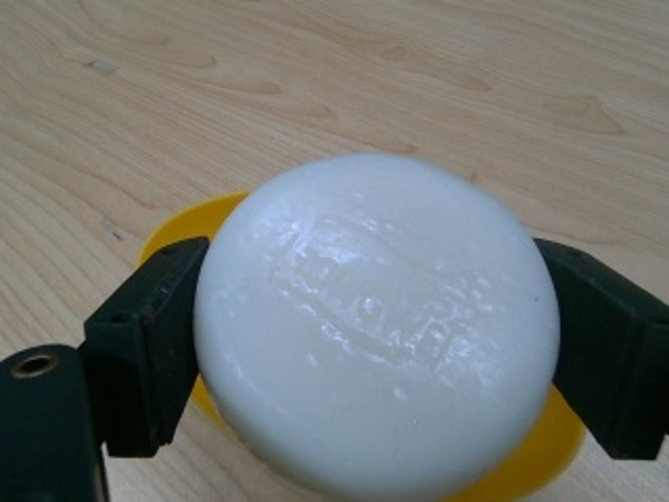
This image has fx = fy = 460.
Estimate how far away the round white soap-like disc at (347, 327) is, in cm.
7.8
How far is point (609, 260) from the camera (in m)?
0.18
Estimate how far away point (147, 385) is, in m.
0.07
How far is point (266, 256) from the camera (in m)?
0.08
